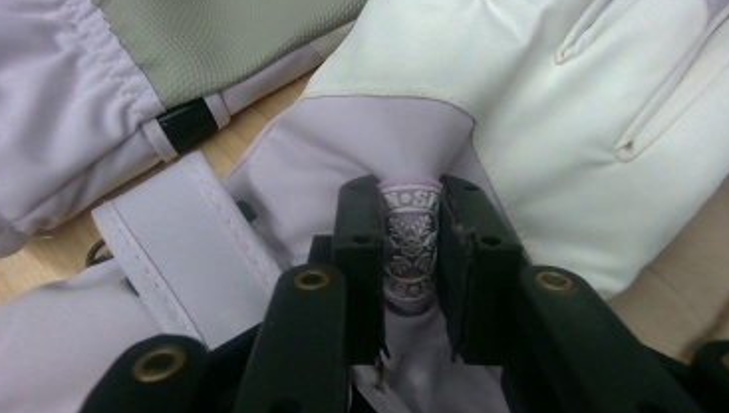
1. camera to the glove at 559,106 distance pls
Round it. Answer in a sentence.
It's roughly 11 centimetres from the lens.
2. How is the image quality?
The photo is a little soft and grainy, but the main items are clear enough to see.
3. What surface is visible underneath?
A light wooden surface
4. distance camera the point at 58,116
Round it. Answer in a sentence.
It's about 12 centimetres away.
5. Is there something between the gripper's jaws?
Yes, a small patterned piece
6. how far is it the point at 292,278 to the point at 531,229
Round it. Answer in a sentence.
My estimate is 7 centimetres.
